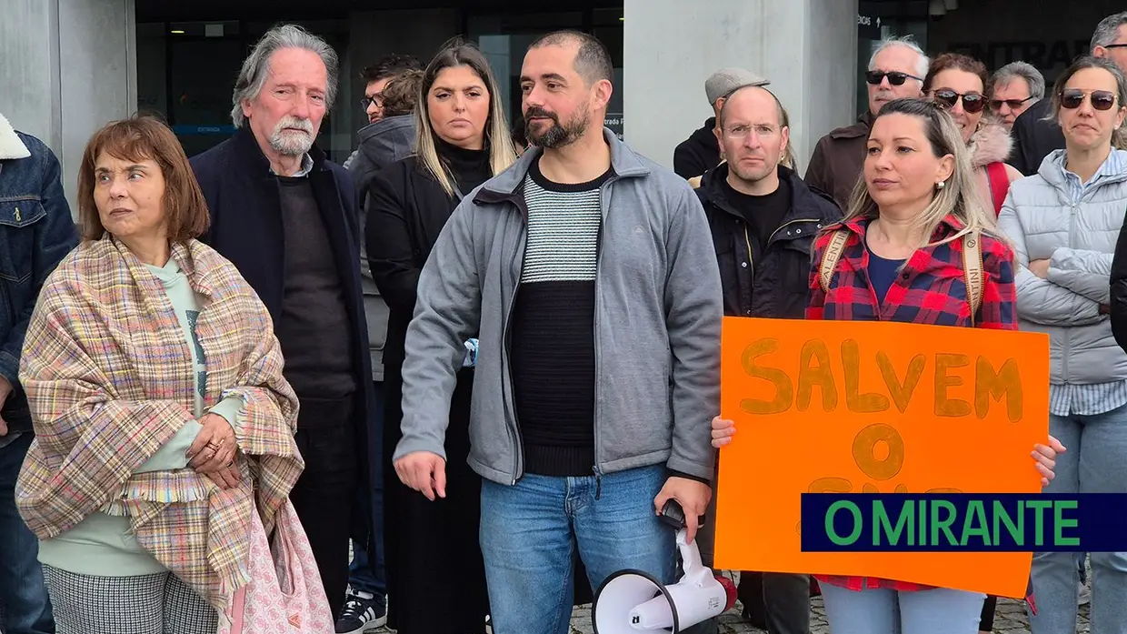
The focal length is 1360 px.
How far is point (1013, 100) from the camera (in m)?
7.434
